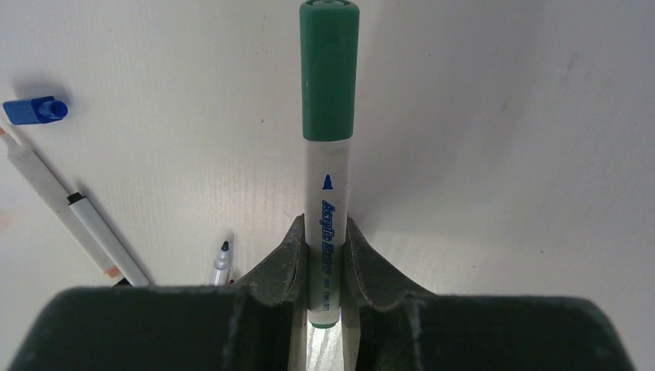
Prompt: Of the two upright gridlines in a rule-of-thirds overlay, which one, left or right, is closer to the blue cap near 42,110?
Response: left

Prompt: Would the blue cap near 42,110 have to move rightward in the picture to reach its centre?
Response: yes

